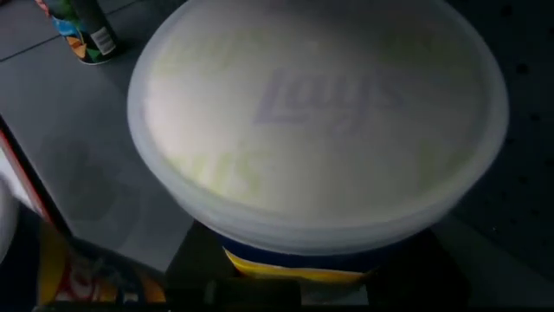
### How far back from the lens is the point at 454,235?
26.8 centimetres

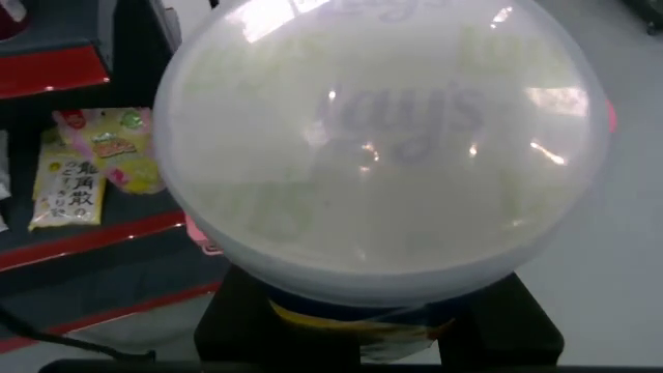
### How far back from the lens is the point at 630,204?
147.6 centimetres

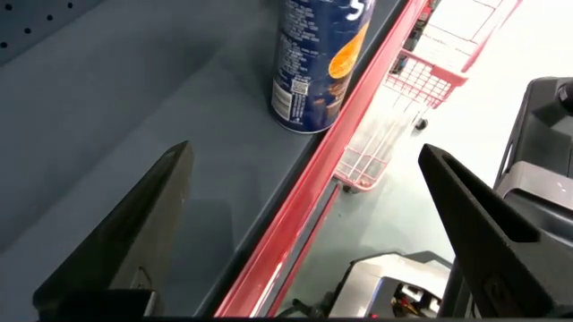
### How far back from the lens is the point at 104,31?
30.4 centimetres

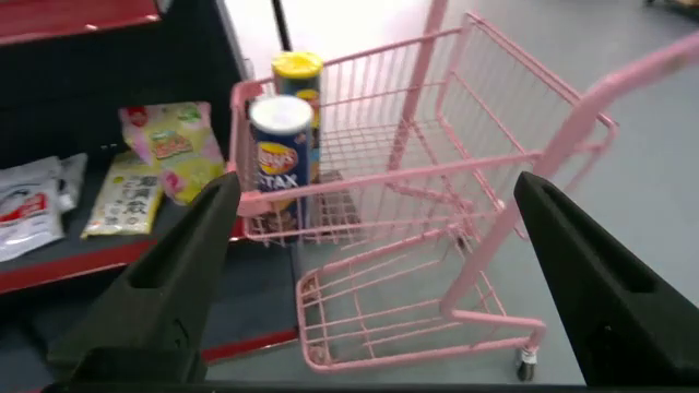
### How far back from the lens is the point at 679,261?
118.5 centimetres

